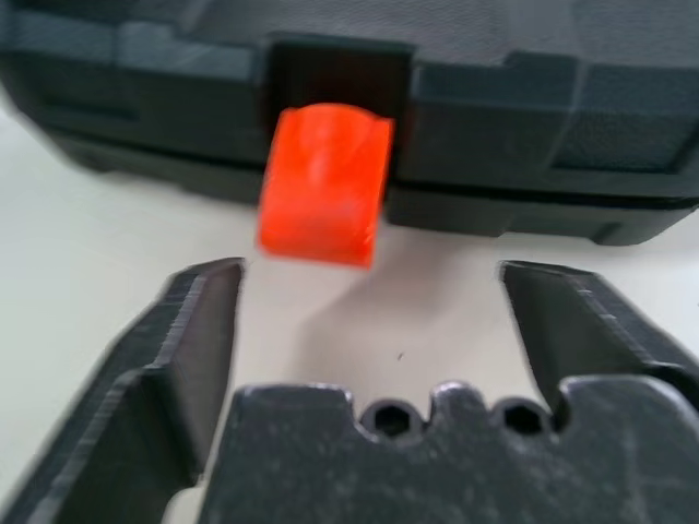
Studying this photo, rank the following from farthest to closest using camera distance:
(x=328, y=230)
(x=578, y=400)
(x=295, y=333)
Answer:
(x=295, y=333) → (x=328, y=230) → (x=578, y=400)

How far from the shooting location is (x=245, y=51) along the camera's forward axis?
0.09 m

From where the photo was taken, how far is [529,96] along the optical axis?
3.51 inches

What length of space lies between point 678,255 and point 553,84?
0.09 metres

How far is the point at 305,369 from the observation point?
0.12 meters

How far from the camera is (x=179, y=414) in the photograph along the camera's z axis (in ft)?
0.21

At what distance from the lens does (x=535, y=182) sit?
11.0 centimetres

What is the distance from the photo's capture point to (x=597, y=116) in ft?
0.30

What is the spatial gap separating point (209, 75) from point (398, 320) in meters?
0.08

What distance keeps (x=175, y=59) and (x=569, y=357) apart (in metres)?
0.10

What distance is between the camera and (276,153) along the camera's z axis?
0.304ft

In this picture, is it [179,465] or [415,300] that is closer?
[179,465]

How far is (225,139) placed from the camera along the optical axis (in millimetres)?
111

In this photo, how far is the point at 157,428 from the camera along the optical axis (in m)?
0.06

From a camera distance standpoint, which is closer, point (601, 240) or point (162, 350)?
point (162, 350)

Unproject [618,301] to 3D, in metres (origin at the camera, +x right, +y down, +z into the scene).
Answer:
(0.045, 0.007, 0.071)

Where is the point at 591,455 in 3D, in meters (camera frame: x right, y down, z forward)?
(0.027, 0.022, 0.047)

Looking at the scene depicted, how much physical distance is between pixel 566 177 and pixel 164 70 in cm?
9.9

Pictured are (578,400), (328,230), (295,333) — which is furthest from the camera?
(295,333)

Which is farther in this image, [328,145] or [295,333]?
[295,333]

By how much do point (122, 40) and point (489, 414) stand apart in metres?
0.11

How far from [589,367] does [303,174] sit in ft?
0.21

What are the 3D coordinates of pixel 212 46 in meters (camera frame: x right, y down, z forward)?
(-0.029, -0.047, 0.095)
